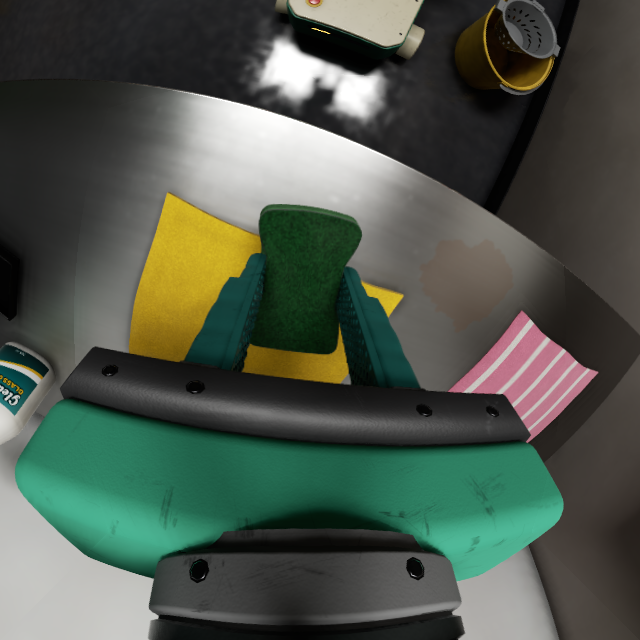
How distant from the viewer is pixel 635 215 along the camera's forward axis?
1.470 feet

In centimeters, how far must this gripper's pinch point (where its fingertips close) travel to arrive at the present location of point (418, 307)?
13.8

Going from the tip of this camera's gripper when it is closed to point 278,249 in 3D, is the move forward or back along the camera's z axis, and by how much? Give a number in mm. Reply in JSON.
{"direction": "back", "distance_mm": 26}

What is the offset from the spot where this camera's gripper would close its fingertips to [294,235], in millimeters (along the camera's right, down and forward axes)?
(-3, -21, -28)

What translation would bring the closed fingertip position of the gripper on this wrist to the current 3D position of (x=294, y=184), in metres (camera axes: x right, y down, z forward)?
(-0.008, -0.077, 0.022)

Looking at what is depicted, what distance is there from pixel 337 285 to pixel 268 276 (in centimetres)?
4.3

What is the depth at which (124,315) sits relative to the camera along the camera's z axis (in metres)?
0.281

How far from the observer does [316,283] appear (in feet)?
0.635

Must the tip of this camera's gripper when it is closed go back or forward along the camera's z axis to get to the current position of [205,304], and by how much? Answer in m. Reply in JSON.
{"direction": "forward", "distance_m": 0.068}

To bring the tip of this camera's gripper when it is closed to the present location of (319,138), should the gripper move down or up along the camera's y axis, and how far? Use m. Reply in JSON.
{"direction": "up", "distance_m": 0.108}

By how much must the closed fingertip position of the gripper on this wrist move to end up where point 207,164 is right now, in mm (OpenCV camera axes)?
(-76, -93, 9)

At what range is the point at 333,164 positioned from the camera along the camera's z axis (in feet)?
0.725

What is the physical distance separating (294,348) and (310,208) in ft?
0.313

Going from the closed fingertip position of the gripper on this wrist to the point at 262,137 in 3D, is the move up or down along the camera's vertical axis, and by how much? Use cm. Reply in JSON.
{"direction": "up", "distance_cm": 10.9}

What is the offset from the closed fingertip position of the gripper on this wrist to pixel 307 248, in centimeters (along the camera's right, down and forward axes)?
(0.5, -1.4, -2.3)

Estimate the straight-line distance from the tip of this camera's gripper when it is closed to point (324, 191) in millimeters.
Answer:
78

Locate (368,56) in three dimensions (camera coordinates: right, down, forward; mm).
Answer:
(155, -840, 742)

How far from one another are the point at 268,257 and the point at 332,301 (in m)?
0.049

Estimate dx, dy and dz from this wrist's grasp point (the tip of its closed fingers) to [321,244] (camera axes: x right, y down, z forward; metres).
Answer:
(0.013, -0.016, -0.024)

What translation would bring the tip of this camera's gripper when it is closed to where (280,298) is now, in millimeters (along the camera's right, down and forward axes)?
(-13, 15, -9)
